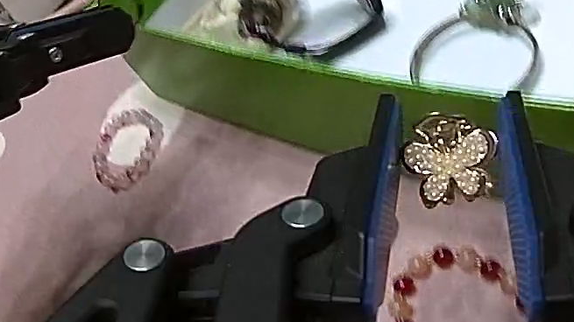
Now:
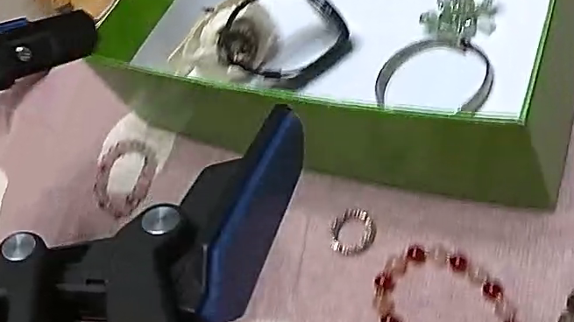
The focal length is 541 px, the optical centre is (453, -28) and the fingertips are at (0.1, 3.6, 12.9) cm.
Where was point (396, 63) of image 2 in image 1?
[432, 43]
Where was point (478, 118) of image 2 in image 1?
[535, 103]
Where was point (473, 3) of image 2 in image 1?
out of view
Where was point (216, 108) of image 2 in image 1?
[233, 81]
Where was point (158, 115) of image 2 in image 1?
[168, 85]
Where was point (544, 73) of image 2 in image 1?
out of view
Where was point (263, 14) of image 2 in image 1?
out of view
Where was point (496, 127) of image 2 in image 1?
[556, 113]
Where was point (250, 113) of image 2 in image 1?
[269, 83]
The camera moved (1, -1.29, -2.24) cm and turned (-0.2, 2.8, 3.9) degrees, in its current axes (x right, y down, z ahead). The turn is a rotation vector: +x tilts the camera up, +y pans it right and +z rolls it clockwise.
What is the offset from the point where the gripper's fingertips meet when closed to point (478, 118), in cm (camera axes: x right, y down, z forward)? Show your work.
In image 1: (535, 103)
Lens distortion: small
Without the rotation = (535, 103) rotated by (0.2, -2.8, -3.9) degrees = (517, 95)
Parallax in x = 517 - 478 = 39 px
Pixels from centre = 517 - 453 = 64 px
Depth = (focal length * move right - pixels from centre * move ahead) / parallax = (541 * 1 - 64 * (-2.24)) / 39 = (541 - (-143.36)) / 39 = 684.36 / 39 = 17.5 cm
Right of the camera: about 0.8 cm
Down from the camera: about 4.9 cm
From the fingertips = (right, down, depth) - fingertips = (0.8, 4.9, 17.5) - (0.1, 3.6, 12.9) = (0.7, 1.3, 4.6) cm
Is that point where the fingertips would close? no
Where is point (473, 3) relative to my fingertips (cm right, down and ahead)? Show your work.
In image 1: out of view, so can't triangulate
Depth: about 30.4 cm
Right of the camera = (x - centre x) * depth / focal length = (473 - 453) * 30.4 / 541 = 1.1 cm
Down from the camera = (y - centre y) * depth / focal length = (3 - (-28)) * 30.4 / 541 = 1.7 cm
From the fingertips = (right, down, depth) - fingertips = (1.1, 1.7, 30.4) - (0.1, 3.6, 12.9) = (1.0, -1.9, 17.5) cm
Is that point where the fingertips would close? no
